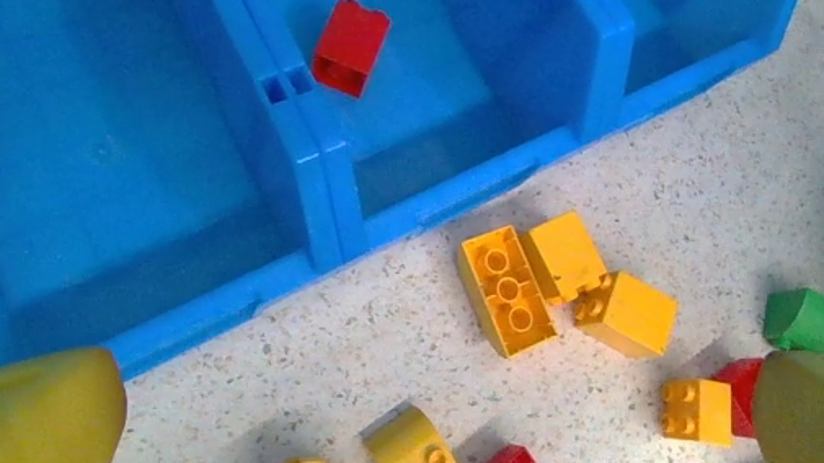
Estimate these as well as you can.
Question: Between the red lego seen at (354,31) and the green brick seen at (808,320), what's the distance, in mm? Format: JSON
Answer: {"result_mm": 310}

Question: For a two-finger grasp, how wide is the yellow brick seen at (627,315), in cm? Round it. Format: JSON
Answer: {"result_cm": 5}

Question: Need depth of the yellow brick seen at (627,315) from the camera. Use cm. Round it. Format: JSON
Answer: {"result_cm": 34}

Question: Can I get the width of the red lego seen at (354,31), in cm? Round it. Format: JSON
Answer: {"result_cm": 3}

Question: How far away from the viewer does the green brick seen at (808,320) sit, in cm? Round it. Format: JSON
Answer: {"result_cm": 37}

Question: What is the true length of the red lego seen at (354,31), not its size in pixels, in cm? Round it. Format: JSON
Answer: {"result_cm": 5}

